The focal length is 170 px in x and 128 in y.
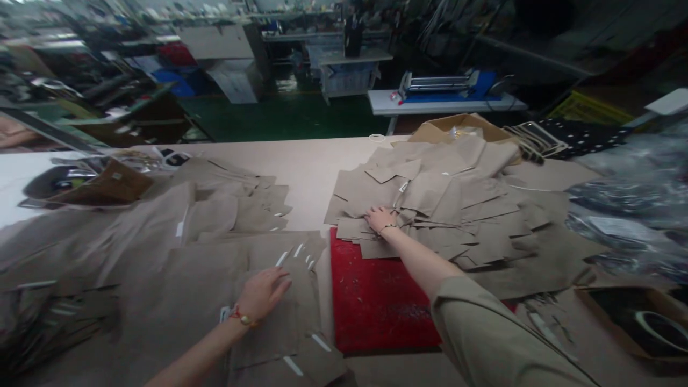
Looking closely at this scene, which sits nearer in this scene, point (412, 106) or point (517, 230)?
point (517, 230)

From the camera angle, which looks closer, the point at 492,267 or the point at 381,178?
the point at 492,267

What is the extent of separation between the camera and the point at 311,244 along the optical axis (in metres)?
0.572

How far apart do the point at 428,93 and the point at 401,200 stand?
1419 mm

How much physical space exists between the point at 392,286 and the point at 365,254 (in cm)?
12.7

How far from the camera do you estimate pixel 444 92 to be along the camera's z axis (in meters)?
1.344

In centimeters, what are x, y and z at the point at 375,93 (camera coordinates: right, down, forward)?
(34.6, -117.5, 149.6)

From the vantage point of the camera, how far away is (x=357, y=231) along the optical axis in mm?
575

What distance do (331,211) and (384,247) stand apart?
24.8 cm

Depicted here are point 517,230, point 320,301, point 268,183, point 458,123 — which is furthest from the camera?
point 458,123

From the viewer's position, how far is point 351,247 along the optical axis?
1.788 feet

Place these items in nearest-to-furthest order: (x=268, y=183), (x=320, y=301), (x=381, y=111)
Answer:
(x=320, y=301)
(x=268, y=183)
(x=381, y=111)

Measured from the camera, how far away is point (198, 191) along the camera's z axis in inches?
25.56

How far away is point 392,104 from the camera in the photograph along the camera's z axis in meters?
1.396

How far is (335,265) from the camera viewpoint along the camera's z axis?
1.704 feet

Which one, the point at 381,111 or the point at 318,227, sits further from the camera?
the point at 381,111

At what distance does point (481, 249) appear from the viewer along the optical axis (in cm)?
49.7

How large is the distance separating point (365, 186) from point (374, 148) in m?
0.359

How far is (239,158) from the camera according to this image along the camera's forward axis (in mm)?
896

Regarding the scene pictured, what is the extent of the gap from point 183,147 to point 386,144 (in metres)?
1.133

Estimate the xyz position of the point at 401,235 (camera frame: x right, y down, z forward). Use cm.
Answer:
(16.7, 14.3, 43.5)

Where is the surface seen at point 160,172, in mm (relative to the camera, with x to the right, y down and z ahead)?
(-839, -136, 813)

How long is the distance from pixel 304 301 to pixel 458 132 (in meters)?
1.099
